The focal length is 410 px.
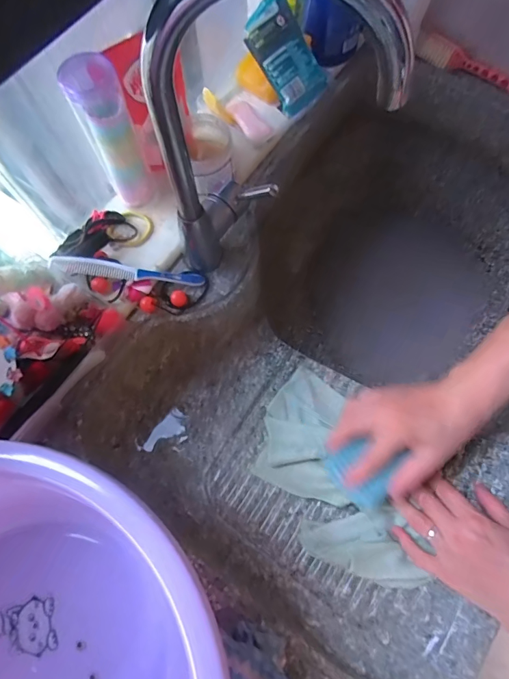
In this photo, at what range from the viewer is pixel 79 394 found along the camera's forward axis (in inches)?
19.34

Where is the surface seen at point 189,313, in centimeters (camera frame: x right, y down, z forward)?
(-8.3, -3.4, 52.6)

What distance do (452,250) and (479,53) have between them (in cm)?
32.0

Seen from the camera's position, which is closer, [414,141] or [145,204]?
[145,204]

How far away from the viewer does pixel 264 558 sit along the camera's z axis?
1.584ft

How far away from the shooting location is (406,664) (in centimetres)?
41.5

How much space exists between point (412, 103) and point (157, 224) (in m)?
0.49

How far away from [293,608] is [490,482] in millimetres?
265

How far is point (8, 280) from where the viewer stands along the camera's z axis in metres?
0.44

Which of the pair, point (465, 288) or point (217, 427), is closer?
point (217, 427)

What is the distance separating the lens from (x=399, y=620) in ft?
1.43

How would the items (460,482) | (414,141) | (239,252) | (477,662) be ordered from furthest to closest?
(414,141) > (239,252) > (460,482) > (477,662)

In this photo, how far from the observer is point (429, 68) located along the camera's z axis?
0.65 meters

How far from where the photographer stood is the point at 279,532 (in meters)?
0.50

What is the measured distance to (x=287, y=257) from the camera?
2.469 feet

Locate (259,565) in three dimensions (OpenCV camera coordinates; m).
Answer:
(0.006, 0.265, 0.479)

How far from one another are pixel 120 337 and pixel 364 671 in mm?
449

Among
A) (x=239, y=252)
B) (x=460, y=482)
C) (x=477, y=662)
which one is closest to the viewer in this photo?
(x=477, y=662)

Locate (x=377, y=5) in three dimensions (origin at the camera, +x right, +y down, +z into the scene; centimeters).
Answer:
(7.4, -20.0, 24.5)

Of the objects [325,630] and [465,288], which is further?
[465,288]

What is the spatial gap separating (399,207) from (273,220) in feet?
0.86

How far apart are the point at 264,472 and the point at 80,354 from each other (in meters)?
0.27

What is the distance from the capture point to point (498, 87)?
63.4 centimetres
